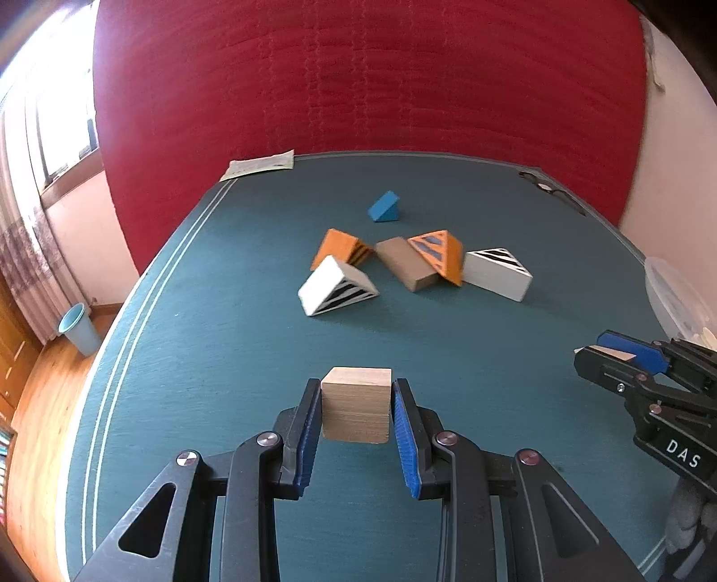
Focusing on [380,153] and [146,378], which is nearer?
[146,378]

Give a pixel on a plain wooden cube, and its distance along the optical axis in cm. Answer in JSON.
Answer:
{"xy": [356, 405], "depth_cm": 11.4}

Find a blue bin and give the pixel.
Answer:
[81,329]

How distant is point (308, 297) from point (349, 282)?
0.116 ft

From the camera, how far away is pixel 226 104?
0.431m

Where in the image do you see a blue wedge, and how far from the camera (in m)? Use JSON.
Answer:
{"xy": [384, 207], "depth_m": 0.295}

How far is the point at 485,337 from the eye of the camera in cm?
18.8

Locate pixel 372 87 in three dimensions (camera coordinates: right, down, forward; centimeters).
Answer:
(2.5, -48.7, 44.4)

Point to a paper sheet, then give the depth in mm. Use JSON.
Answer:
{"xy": [262, 164], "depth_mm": 467}

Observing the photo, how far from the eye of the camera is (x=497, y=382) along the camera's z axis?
6.39 inches

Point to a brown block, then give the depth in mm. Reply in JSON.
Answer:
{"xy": [406, 264], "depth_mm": 223}

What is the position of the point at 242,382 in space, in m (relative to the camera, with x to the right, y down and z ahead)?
(-0.076, 0.043, 0.164)

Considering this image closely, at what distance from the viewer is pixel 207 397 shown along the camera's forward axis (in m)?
0.155

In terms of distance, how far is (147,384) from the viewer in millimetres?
157

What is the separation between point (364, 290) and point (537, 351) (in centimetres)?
14.1

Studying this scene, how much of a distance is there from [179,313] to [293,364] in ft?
0.411

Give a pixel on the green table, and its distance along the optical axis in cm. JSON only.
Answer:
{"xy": [224, 358], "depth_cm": 17.6}

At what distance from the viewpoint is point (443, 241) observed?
211 millimetres

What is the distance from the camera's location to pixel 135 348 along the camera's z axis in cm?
17.9

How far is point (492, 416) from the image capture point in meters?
0.146

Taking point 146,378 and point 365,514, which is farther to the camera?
point 146,378

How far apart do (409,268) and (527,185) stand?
0.427 meters

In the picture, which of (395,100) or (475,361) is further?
(395,100)
